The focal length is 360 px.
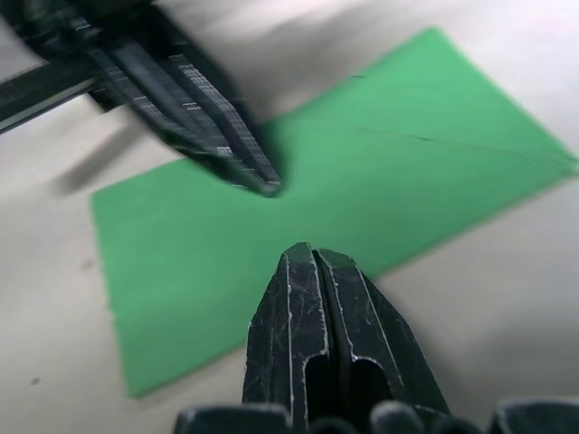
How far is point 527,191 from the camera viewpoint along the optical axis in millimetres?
109

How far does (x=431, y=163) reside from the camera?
4.68 inches

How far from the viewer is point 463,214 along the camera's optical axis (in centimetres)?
10.8

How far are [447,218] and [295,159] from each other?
2.17 inches

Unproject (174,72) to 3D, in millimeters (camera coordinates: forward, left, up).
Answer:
(119, 39, 48)

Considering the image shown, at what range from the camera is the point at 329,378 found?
0.198ft

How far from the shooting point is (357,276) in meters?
0.08

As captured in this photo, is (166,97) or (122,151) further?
(122,151)

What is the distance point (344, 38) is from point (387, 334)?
0.14 metres

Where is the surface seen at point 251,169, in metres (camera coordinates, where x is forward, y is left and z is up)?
(0.117, 0.013, 0.015)

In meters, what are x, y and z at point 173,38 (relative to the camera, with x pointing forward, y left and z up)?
(0.121, 0.040, 0.061)

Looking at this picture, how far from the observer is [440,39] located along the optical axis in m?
0.15

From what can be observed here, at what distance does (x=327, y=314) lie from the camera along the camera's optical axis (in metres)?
0.07

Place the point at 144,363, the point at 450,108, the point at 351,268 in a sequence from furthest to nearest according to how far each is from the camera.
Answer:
the point at 450,108 > the point at 144,363 > the point at 351,268

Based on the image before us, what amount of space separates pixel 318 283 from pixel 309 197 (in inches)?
1.98

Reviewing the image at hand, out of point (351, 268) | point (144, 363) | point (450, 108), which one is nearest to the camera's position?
point (351, 268)

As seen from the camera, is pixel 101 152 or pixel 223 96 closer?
pixel 223 96

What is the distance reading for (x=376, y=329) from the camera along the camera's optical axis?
0.07 m

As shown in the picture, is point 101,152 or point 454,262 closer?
point 454,262

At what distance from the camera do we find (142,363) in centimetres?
10.1

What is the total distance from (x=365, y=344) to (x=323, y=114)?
9.8cm

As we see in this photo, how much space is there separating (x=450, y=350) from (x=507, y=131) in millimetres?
79
